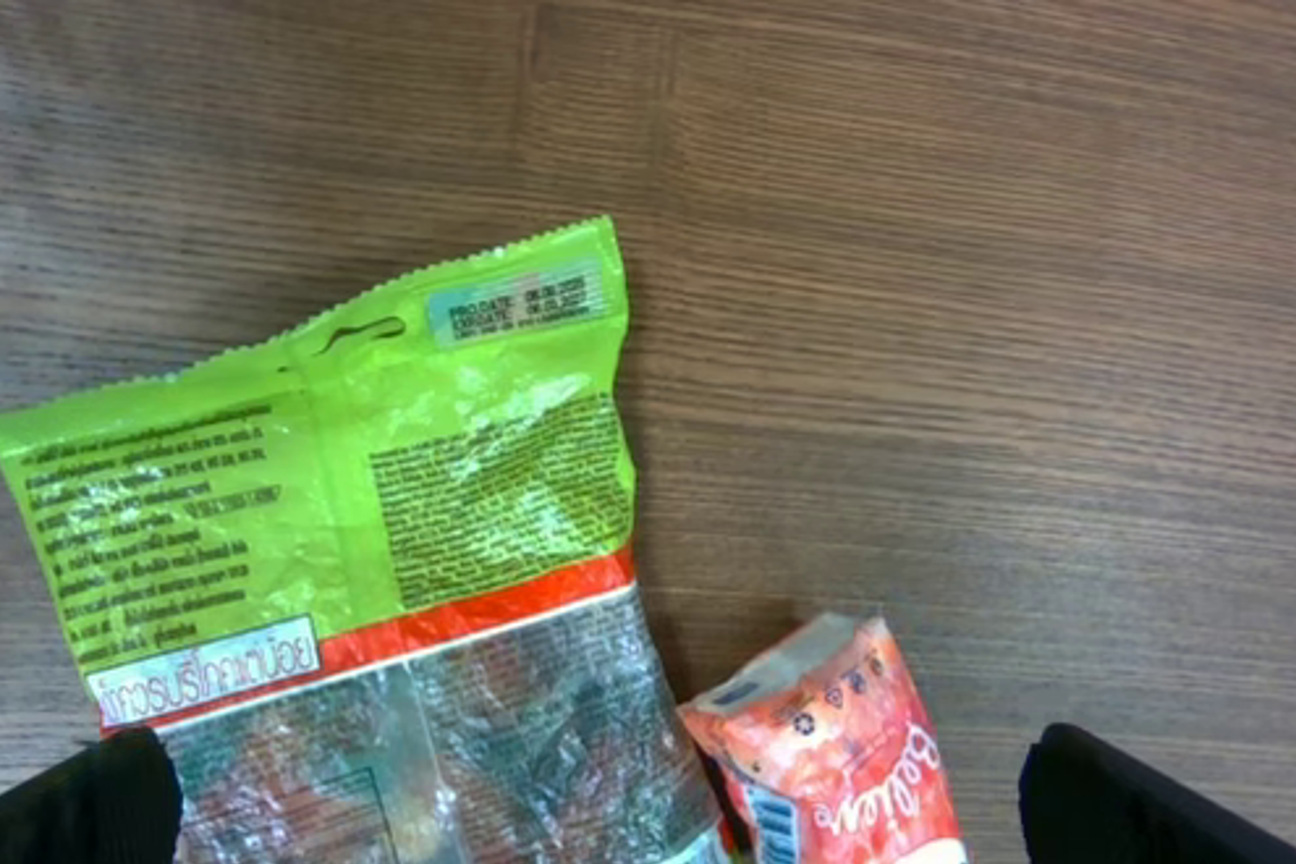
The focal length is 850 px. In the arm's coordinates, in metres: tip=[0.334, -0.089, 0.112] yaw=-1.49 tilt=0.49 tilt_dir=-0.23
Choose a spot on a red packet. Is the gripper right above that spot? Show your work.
Red packet: pixel (815, 729)
Where the gripper would land: (530, 629)
Offset right in the image ~ 0.062 m
Offset up in the image ~ -0.021 m
Image right, in the arm's axes = (cos(yaw), sin(yaw)) = (cos(-1.49), sin(-1.49)) = (0.081, -0.997)
Image up, in the arm's axes = (-sin(yaw), cos(yaw)) = (0.997, 0.081)
Move = offset right * image right + offset up * image up = 0.062 * (0.081, -0.997) + (-0.021) * (0.997, 0.081) = (-0.016, -0.064) m
New position = tip + move = (0.334, -0.089) + (-0.016, -0.064) = (0.318, -0.153) m
Distance to move = sqrt((-0.016)**2 + (-0.064)**2) = 0.066 m
Lined up (within 0.02 m)? 0.066 >= 0.02, so no
